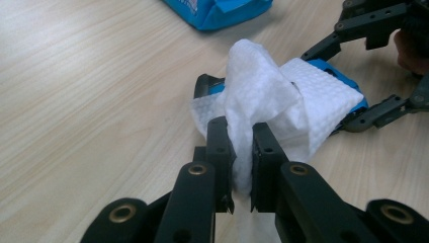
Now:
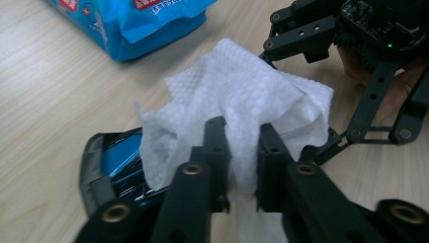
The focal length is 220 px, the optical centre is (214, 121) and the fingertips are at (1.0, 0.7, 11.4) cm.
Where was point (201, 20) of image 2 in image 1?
[268, 7]
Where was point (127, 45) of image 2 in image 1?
[217, 14]
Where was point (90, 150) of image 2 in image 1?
[201, 84]
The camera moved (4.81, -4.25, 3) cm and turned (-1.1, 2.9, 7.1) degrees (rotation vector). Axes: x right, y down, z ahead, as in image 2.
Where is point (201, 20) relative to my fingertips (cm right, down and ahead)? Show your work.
Same point in image 1: (268, 7)
Lens distortion: small
Without the rotation = (268, 7) rotated by (1.1, -2.9, -7.1) degrees = (242, -2)
Disparity in x = 242 - 201 = 41 px
Pixels from centre = 242 - 214 = 28 px
Depth = (focal length * move right - pixels from centre * move ahead) / disparity = (220 * 4.81 - 28 * 3) / 41 = (1058.2 - 84) / 41 = 974.2 / 41 = 23.8 cm
Right of the camera = (x - centre x) * depth / focal length = (201 - 214) * 23.8 / 220 = -1.4 cm
Down from the camera = (y - centre y) * depth / focal length = (20 - 121) * 23.8 / 220 = -10.9 cm
Offset = (right, down, depth) - fingertips = (-1.4, -10.9, 23.8) - (1.0, 0.7, 11.4) = (-2.4, -11.6, 12.4) cm
Between the fingers? no
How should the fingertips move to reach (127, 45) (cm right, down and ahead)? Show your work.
Same point in image 1: (217, 14)
Lens distortion: small
Without the rotation = (217, 14) rotated by (1.1, -2.9, -7.1) degrees = (192, 10)
Disparity in x = 192 - 127 = 65 px
Pixels from centre = 192 - 214 = -22 px
Depth = (focal length * move right - pixels from centre * move ahead) / disparity = (220 * 4.81 - (-22) * 3) / 65 = (1058.2 - (-66)) / 65 = 1124.2 / 65 = 17.3 cm
Right of the camera = (x - centre x) * depth / focal length = (127 - 214) * 17.3 / 220 = -6.8 cm
Down from the camera = (y - centre y) * depth / focal length = (45 - 121) * 17.3 / 220 = -6.0 cm
Offset = (right, down, depth) - fingertips = (-6.8, -6.0, 17.3) - (1.0, 0.7, 11.4) = (-7.8, -6.7, 5.9) cm
Between the fingers? no
